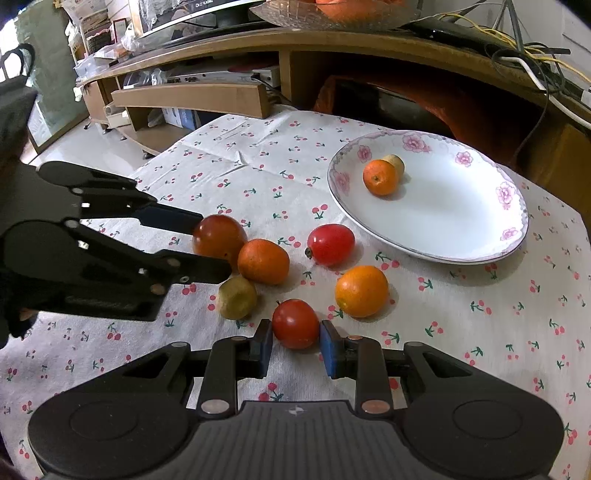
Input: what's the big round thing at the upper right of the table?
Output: a white plate with pink flowers
Input: Give me the width of the orange fruit at (262, 262), please.
Output: 1.4 inches.
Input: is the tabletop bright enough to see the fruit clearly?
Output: yes, the table is well lit and the fruit shows up clearly.
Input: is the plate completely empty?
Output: no, it has fruit on it
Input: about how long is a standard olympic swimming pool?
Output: 50 meters
Input: Is the small yellow-brown fruit at (237, 297)'s width bigger than 2 inches?
Output: Nope.
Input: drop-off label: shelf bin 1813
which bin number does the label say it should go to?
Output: it should go to bin 1813.
